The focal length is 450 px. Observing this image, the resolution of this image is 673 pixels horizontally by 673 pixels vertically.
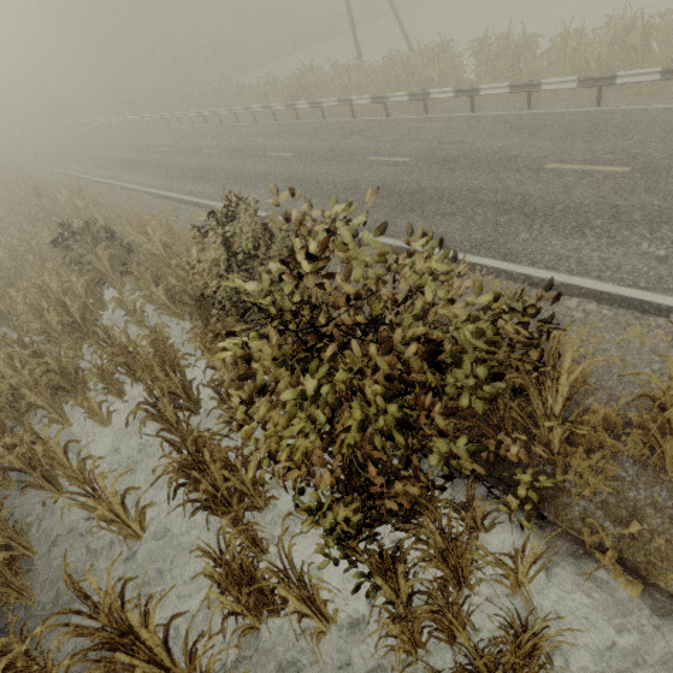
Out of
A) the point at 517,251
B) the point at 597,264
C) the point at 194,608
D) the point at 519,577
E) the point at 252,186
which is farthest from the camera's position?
the point at 252,186

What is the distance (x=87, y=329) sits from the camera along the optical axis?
1146 centimetres

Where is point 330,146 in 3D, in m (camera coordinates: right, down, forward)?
(-0.20, -6.98, 16.60)

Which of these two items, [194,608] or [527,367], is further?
[194,608]

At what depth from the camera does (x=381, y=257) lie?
13.6 ft

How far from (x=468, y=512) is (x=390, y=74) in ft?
60.7

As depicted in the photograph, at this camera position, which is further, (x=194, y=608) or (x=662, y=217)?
(x=662, y=217)

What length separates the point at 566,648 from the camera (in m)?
4.43

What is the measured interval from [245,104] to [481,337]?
1181 inches

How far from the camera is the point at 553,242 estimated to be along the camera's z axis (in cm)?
826

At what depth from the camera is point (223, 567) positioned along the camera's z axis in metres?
4.65

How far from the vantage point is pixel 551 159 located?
1055 cm

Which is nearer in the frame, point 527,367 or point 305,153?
point 527,367

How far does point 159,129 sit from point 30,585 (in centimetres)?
3300

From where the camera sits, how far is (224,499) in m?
6.27

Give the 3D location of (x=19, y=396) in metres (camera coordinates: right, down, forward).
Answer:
(-6.94, 1.29, 9.98)

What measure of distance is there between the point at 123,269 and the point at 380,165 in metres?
8.33

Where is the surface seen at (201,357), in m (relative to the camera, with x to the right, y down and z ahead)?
(-2.33, 0.36, 7.89)

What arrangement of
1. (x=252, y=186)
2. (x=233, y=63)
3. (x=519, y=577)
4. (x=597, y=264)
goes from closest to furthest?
(x=519, y=577) → (x=597, y=264) → (x=252, y=186) → (x=233, y=63)

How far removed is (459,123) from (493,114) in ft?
3.58

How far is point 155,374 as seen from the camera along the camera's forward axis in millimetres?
7658

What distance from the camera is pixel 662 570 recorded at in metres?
4.41

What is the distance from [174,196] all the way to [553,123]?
45.7 feet
